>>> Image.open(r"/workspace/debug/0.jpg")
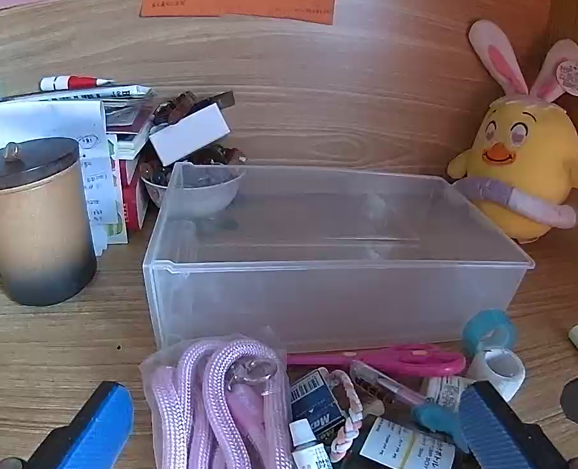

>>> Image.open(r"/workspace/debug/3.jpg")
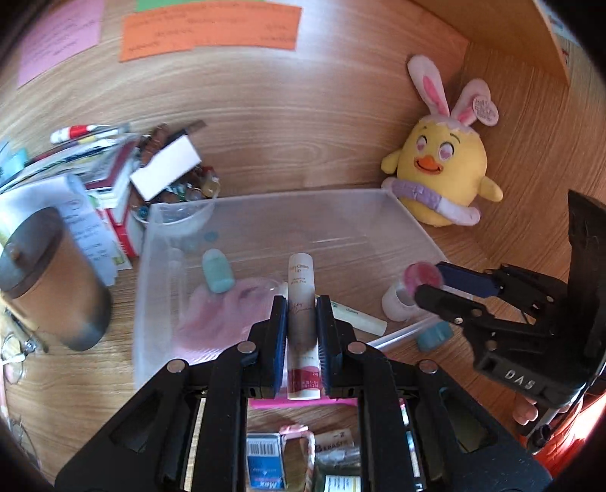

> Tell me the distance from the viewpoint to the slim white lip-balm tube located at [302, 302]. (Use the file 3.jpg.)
4.6 inches
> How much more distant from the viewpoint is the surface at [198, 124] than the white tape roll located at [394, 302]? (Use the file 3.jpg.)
1.6 inches
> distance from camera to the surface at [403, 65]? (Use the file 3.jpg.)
10.6 inches
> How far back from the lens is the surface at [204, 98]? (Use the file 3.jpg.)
9.5 inches
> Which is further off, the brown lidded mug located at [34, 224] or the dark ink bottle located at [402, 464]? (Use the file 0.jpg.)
the brown lidded mug
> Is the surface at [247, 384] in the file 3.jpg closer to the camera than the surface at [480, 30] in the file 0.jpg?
yes
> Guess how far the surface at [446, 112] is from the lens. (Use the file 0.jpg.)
18.2 inches
